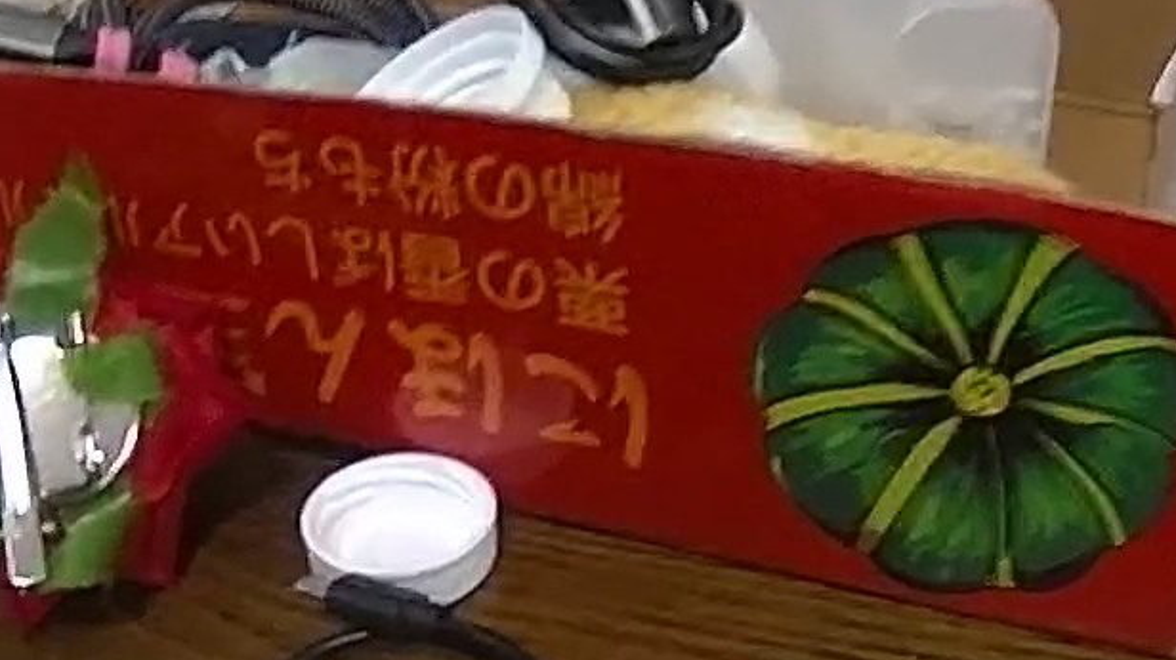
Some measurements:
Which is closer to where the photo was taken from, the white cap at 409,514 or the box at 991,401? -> the box
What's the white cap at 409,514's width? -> 31 mm
